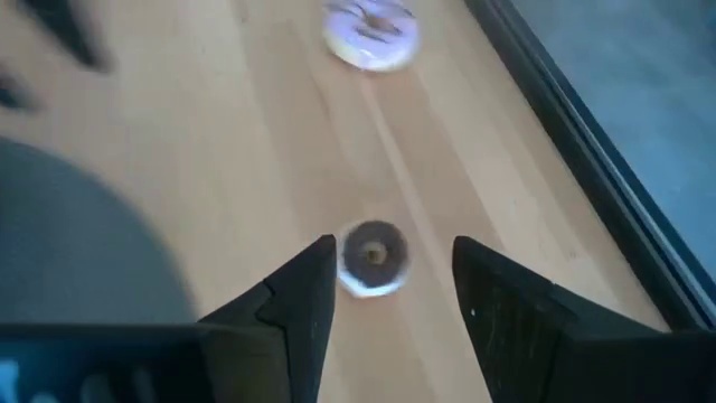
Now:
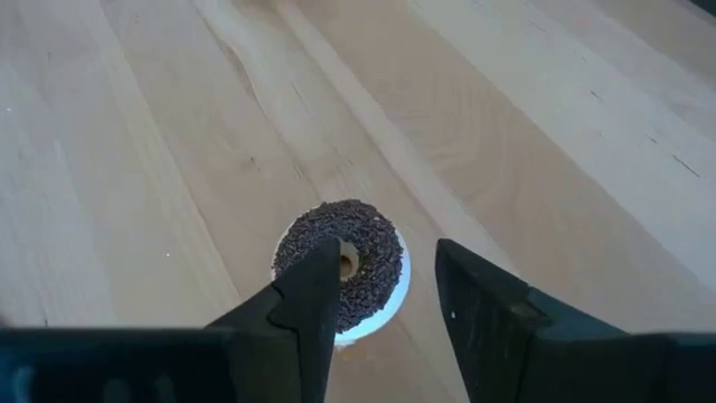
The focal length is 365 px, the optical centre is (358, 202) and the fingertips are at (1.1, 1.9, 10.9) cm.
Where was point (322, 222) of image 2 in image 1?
[371, 227]
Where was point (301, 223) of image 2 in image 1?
[360, 224]
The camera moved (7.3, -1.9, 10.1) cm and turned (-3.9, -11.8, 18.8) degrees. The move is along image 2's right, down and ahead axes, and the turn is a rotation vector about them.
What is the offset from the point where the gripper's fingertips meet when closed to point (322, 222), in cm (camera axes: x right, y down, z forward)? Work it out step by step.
Match in image 1: (371, 227)
Lens distortion: small
Corrected for the turn = (371, 227) rotated by (3.9, 11.8, -18.8) degrees = (450, 185)
Disparity in x = 450 − 322 = 128 px
Pixels from centre = 450 − 358 = 92 px
Depth = (focal length × move right − pixels from centre × move ahead) / disparity = (365 × 7.3 − 92 × 10.1) / 128 = (2664.5 − 929.2) / 128 = 1735.3 / 128 = 13.6 cm
Right of the camera = (x − centre x) × depth / focal length = (322 − 358) × 13.6 / 365 = -1.3 cm
Down from the camera = (y − centre y) × depth / focal length = (222 − 202) × 13.6 / 365 = 0.7 cm
Offset = (right, down, depth) − fingertips = (-1.3, 0.7, 13.6) − (1.1, 1.9, 10.9) = (-2.4, -1.2, 2.7) cm
Is that point where the fingertips would close? no
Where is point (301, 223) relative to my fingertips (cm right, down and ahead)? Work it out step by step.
Match in image 1: (360, 224)
Lens distortion: small
Corrected for the turn = (360, 224) rotated by (3.9, 11.8, -18.8) degrees = (438, 185)
Disparity in x = 438 − 301 = 137 px
Pixels from centre = 438 − 358 = 80 px
Depth = (focal length × move right − pixels from centre × move ahead) / disparity = (365 × 7.3 − 80 × 10.1) / 137 = (2664.5 − 808) / 137 = 1856.5 / 137 = 13.6 cm
Right of the camera = (x − centre x) × depth / focal length = (301 − 358) × 13.6 / 365 = -2.1 cm
Down from the camera = (y − centre y) × depth / focal length = (223 − 202) × 13.6 / 365 = 0.8 cm
Offset = (right, down, depth) − fingertips = (-2.1, 0.8, 13.6) − (1.1, 1.9, 10.9) = (-3.2, -1.1, 2.7) cm
Is that point where the fingertips would close? no
